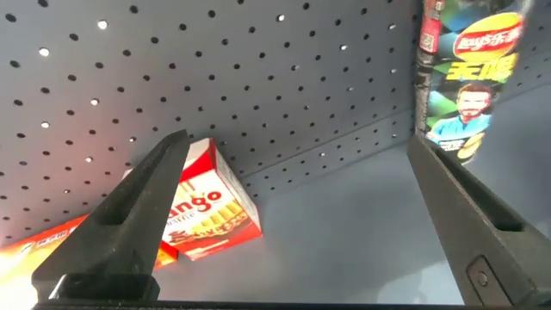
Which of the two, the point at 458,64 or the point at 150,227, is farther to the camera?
the point at 458,64

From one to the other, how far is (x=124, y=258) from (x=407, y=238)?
11.69 inches

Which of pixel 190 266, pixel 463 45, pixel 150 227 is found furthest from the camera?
pixel 190 266

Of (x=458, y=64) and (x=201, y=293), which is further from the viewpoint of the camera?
(x=201, y=293)

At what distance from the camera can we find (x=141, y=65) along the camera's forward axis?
23.7 centimetres

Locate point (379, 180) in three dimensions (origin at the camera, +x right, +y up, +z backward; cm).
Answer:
(13.2, -3.1, -35.6)

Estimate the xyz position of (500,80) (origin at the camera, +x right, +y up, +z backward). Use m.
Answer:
(0.203, 0.068, -0.252)

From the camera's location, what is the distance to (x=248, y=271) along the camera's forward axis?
1.076ft

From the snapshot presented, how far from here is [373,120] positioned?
344mm

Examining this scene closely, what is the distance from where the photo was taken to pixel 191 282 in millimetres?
339

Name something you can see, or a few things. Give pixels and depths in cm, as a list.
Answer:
- red-and-white box (211, 207): 29.2 cm
- back can (465, 77): 26.0 cm

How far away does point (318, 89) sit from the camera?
0.977ft

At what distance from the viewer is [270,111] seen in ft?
0.99

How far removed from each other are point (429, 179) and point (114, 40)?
237mm

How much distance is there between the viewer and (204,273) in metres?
0.34

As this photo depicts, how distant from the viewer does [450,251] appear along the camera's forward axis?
93 millimetres

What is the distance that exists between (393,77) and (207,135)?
8.36 inches

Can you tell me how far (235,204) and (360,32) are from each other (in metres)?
0.21
